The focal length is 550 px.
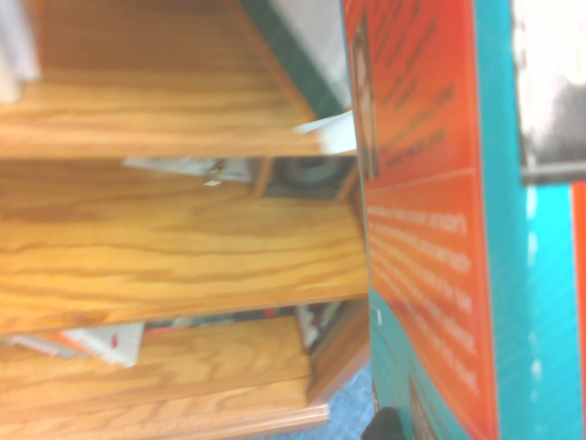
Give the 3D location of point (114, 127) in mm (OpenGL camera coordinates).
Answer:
(-136, 66, -423)

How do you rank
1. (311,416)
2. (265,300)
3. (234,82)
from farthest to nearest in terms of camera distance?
1. (311,416)
2. (265,300)
3. (234,82)

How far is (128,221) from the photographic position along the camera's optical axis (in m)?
0.766

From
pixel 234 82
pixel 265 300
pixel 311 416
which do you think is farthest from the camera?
pixel 311 416

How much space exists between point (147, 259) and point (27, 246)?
147 mm

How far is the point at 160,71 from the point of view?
47.0 centimetres

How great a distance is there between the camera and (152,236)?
2.506 feet

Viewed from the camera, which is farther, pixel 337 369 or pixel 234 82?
pixel 337 369

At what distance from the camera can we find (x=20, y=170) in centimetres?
76.3

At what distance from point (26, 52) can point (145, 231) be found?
387 millimetres

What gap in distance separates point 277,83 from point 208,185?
14.17 inches

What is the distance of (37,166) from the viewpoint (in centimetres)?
77.3

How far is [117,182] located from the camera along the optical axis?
0.793 metres

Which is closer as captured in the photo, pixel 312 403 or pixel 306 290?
pixel 306 290

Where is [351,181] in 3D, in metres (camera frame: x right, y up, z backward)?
(0.087, 0.050, -0.849)

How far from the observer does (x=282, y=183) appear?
82.4 cm

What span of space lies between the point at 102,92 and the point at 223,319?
728 millimetres

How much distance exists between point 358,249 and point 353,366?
0.213 metres

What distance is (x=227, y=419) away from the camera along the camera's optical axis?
102.1cm

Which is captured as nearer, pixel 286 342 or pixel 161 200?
pixel 161 200

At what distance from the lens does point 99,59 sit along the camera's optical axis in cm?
45.9

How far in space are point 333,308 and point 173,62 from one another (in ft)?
2.015

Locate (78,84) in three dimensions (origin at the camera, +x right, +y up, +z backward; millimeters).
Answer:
(-168, 101, -437)
